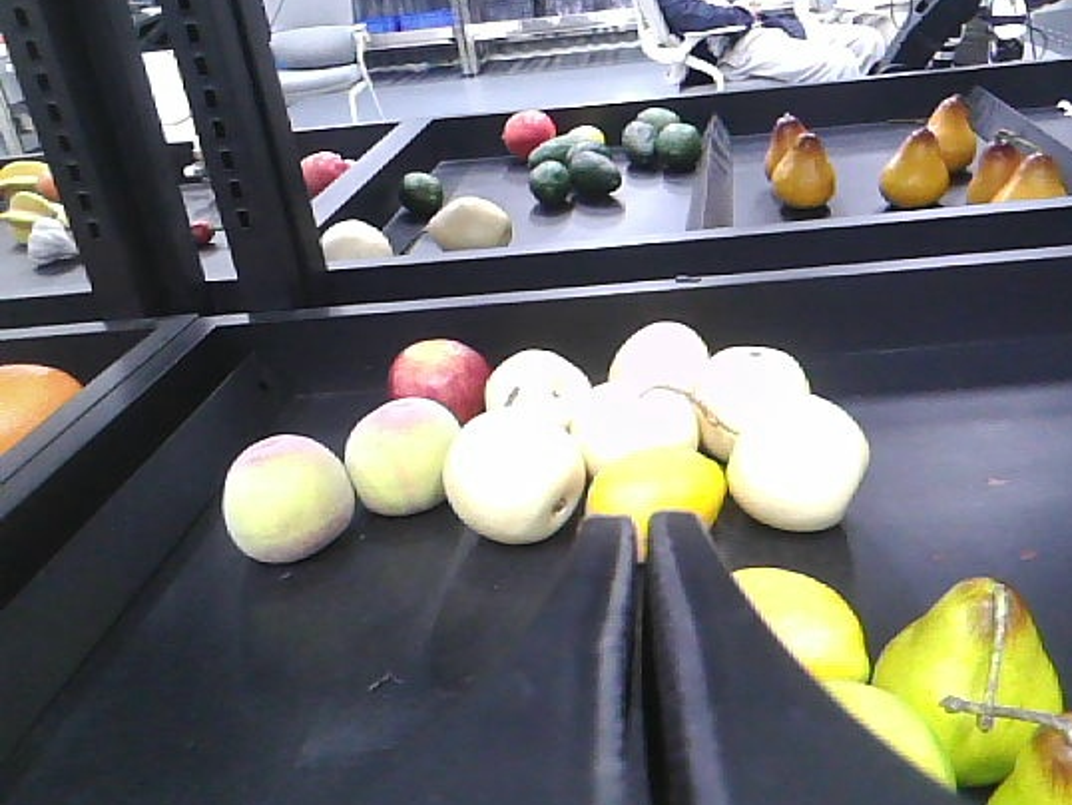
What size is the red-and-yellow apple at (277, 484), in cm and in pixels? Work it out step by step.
Physical size: about 7.8 cm
Edges: (257, 442), (312, 553)
Size in pixels = sqrt((312 - 257)^2 + (553 - 442)^2) = 124 px
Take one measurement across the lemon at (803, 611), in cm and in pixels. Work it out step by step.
Physical size: about 6.8 cm
Edges: (757, 566), (866, 674)
Size in pixels = sqrt((866 - 757)^2 + (674 - 566)^2) = 153 px
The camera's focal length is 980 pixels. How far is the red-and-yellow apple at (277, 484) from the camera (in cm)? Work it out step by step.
Distance from the camera = focal length * physical size / size in pixels = 980 * 7.8 / 124 = 61.6 cm
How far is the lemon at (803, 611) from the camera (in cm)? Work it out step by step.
Distance from the camera = focal length * physical size / size in pixels = 980 * 6.8 / 153 = 43.6 cm
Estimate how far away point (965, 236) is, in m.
0.88
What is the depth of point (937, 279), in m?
0.79
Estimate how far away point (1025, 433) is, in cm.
67.0
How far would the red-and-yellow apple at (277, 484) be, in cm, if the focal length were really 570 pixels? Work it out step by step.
Distance from the camera = focal length * physical size / size in pixels = 570 * 7.8 / 124 = 35.9 cm
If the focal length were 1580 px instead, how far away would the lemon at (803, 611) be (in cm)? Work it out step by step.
Distance from the camera = focal length * physical size / size in pixels = 1580 * 6.8 / 153 = 70.2 cm
